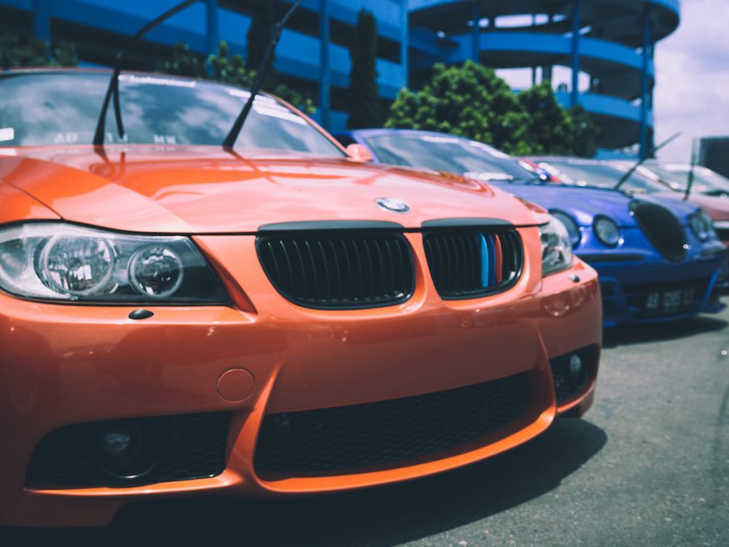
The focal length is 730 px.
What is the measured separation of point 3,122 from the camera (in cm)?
288

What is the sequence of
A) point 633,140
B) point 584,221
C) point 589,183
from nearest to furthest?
point 584,221
point 589,183
point 633,140

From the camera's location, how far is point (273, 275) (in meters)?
1.82

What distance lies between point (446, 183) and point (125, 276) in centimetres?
129

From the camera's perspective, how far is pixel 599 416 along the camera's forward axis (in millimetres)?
3089

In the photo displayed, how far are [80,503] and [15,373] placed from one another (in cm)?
33

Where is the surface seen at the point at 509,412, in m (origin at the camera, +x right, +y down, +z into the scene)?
(0.44, 0.42, 2.22)

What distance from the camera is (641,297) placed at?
4545 mm

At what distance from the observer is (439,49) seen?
4784cm

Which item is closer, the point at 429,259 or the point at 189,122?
the point at 429,259

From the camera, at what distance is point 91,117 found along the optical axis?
3027 mm

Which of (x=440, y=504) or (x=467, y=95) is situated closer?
(x=440, y=504)

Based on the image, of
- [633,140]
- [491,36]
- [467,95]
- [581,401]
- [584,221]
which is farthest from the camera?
[633,140]

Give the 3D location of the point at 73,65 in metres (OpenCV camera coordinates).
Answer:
(-5.26, -3.76, 13.27)

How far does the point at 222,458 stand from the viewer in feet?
5.70

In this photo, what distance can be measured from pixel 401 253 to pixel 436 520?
2.48 feet

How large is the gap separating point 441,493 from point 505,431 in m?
0.28

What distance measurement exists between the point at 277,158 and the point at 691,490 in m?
1.80

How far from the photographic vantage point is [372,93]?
3334 cm

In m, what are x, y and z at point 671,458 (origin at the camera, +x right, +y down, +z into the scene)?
(1.08, 0.65, 2.59)

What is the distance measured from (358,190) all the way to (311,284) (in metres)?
0.43

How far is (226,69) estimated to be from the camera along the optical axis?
640 inches

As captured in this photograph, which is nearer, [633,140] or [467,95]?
[467,95]
